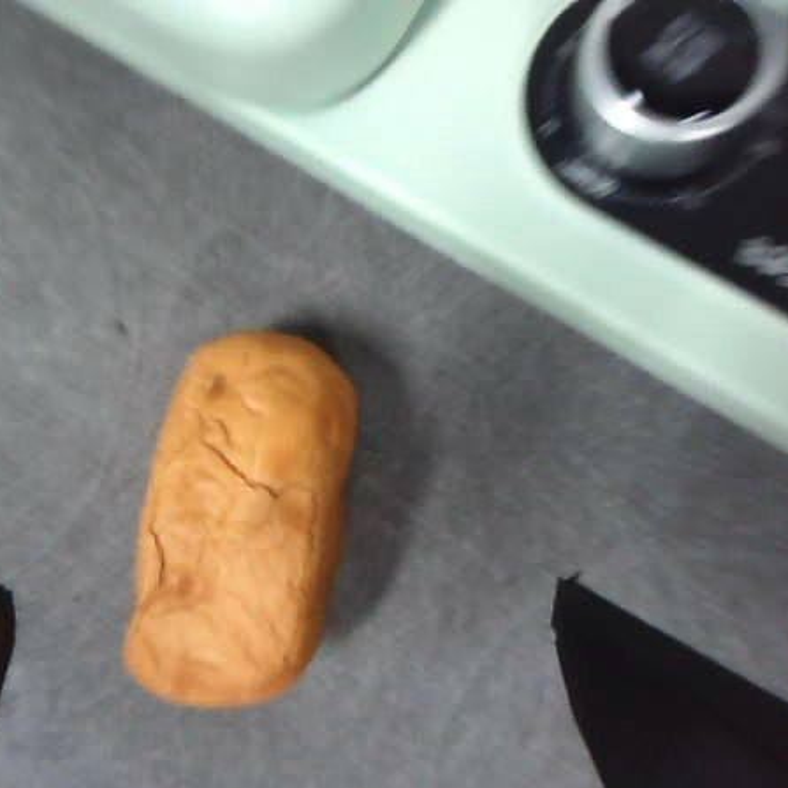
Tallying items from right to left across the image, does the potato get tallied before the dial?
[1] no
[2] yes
[1] no
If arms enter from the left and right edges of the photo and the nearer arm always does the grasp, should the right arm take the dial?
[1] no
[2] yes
[2] yes
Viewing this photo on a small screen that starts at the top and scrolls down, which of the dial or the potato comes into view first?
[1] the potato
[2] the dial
[2] the dial
